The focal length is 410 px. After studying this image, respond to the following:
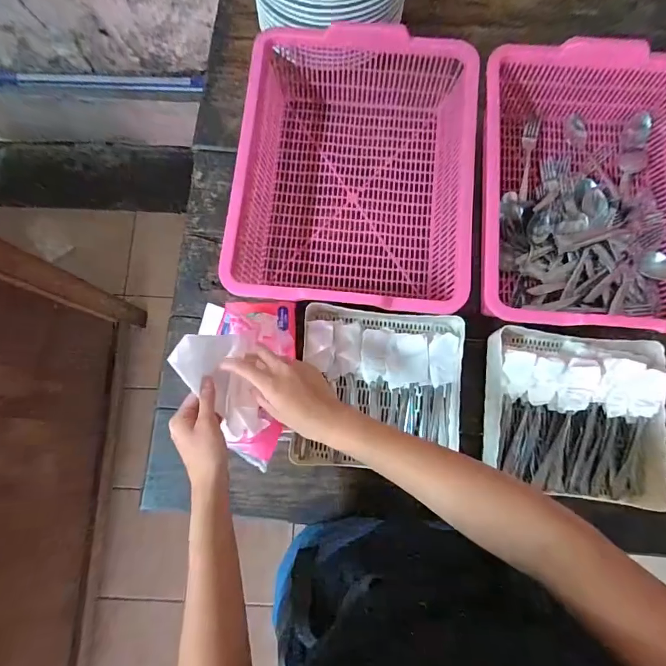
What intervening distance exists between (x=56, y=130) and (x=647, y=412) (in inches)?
70.96

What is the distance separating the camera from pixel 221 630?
1.159 feet

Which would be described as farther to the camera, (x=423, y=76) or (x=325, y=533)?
(x=423, y=76)

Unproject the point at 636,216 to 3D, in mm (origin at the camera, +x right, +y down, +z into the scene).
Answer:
(428, -165, 578)

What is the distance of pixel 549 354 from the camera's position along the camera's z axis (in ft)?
1.75

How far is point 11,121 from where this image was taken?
138.1 centimetres

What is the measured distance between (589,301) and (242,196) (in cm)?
49.5

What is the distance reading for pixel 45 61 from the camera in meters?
1.19

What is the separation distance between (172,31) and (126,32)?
5.11 inches

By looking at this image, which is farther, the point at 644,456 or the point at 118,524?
the point at 118,524

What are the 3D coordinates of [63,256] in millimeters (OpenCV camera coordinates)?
(-855, -244, 1302)

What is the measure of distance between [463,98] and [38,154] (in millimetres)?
1437

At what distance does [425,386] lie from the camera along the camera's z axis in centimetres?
56.9

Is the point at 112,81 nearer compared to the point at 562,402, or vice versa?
the point at 562,402

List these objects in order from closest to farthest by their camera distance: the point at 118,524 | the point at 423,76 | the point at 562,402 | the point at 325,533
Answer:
the point at 325,533 < the point at 562,402 < the point at 423,76 < the point at 118,524

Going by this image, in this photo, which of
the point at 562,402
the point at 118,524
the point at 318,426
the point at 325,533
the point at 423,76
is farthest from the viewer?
the point at 118,524

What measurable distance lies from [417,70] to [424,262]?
0.874 feet

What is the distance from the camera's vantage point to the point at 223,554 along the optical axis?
385mm

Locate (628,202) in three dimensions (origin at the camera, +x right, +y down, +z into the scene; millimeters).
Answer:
(429, -190, 594)

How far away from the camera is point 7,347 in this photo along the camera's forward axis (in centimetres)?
81.1

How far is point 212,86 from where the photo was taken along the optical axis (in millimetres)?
659

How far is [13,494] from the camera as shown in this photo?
845mm

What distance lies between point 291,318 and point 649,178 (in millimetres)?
562
